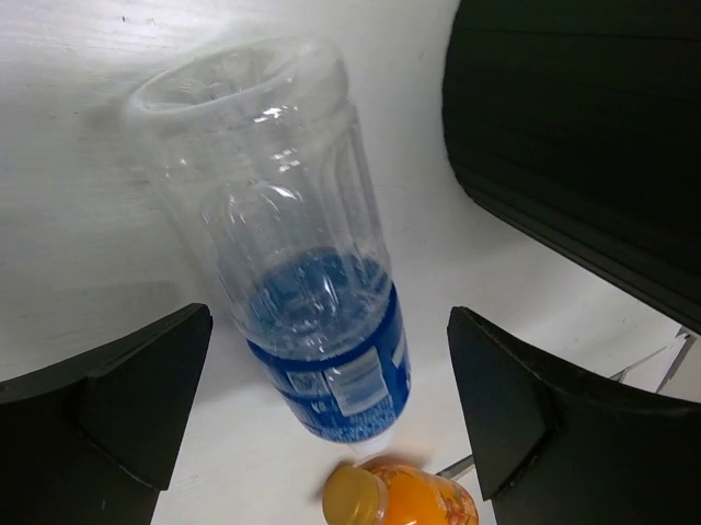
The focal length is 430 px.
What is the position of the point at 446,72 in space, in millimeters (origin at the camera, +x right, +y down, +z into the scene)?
(48, -90, 197)

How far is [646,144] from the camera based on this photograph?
0.133 meters

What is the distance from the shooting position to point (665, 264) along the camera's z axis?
0.143 m

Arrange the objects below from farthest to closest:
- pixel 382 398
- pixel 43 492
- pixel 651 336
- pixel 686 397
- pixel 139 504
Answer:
pixel 686 397 → pixel 651 336 → pixel 382 398 → pixel 139 504 → pixel 43 492

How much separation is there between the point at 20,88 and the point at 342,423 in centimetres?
16.0

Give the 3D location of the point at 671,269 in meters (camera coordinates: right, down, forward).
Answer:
(0.111, 0.001, 0.143)

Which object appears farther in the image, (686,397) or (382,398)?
(686,397)

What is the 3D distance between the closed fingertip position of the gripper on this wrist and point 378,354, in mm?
28

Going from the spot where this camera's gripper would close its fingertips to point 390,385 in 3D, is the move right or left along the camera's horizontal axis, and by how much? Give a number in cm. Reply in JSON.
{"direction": "right", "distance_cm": 2.5}

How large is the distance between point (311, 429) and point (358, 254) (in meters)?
0.095

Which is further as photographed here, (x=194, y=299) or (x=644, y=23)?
(x=194, y=299)

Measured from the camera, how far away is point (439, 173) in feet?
0.741

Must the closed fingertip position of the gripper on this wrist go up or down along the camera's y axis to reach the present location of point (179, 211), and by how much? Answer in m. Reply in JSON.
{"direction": "up", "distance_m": 0.037}

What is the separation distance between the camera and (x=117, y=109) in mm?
134

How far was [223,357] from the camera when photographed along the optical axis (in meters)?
0.203

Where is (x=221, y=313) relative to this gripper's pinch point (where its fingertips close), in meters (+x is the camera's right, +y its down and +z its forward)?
(-0.048, 0.004, 0.041)

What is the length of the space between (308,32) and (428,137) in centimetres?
8.0

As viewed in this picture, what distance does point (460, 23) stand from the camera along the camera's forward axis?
185 mm

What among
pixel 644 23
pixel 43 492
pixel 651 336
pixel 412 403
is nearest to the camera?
pixel 43 492

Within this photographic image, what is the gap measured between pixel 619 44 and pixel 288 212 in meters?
0.117

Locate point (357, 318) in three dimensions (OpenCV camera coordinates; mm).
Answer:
(5, 18, 152)

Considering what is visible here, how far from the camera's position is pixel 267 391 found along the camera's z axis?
0.230 metres

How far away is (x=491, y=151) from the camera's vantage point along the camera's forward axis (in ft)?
0.633

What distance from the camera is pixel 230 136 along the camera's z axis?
10.9 centimetres

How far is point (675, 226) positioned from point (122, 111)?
179 mm

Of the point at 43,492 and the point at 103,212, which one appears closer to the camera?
the point at 43,492

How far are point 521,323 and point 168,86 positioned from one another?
31.9cm
